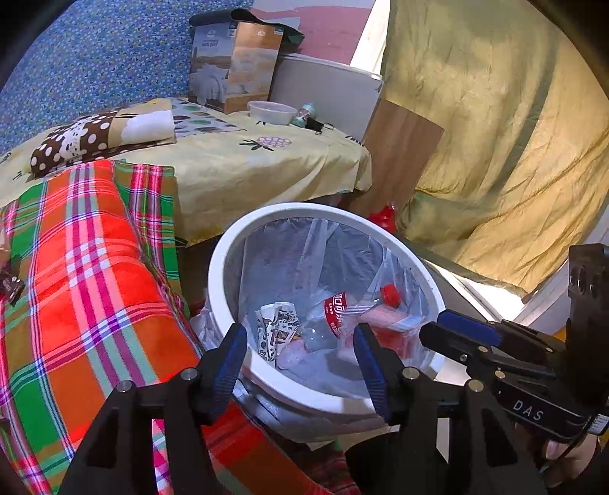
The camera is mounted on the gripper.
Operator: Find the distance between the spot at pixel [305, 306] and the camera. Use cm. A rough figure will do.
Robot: About 34 cm from the camera.
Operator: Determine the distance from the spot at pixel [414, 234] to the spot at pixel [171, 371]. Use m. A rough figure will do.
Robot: roughly 1.03 m
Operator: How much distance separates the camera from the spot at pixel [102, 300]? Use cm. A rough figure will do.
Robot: 12 cm from the camera.
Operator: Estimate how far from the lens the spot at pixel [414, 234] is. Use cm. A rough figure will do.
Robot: Around 94 cm.
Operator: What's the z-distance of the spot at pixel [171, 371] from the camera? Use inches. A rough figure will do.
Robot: 5 in from the camera.
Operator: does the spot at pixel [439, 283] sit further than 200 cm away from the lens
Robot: no
